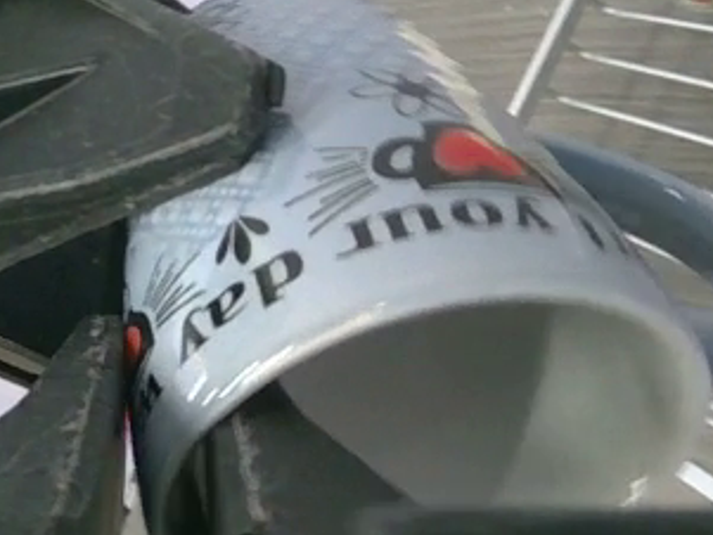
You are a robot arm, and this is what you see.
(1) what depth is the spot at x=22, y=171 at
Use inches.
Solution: Approximately 5.7 in.
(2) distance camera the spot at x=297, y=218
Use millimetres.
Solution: Approximately 117 mm.
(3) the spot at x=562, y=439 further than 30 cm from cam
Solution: No.
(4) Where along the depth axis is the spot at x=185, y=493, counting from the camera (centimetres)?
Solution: Approximately 11.3 cm.
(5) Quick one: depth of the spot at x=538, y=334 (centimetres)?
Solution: Approximately 15.0 cm.
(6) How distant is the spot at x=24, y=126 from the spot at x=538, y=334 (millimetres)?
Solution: Approximately 82 mm.
